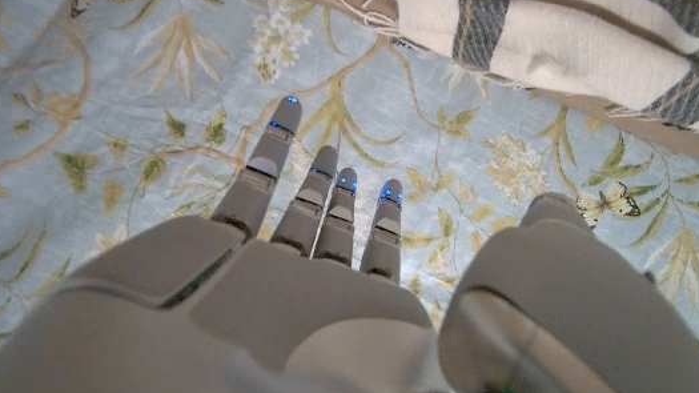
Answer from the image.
**So how far is the surface at (441, 236) from the surface at (590, 71)? In mm, please. Leave out the unit.**
208

**Can you estimate how far the surface at (105, 203) is from the surface at (228, 137)? In mm, please. Leave out the unit.**
161

**How far away from the viewer does the surface at (51, 205) sit? In mm, please. Leave out the unit.**
365

**Give the depth of the surface at (689, 145) relative to the camera. In mm, please. Leave out the unit.**
356

**I need to know which of the surface at (590, 71) and the surface at (441, 236) is farther from the camera.**
surface at (441, 236)

**What's the range from the camera to the surface at (228, 137)? In mm, please. Leave out the unit.**
366

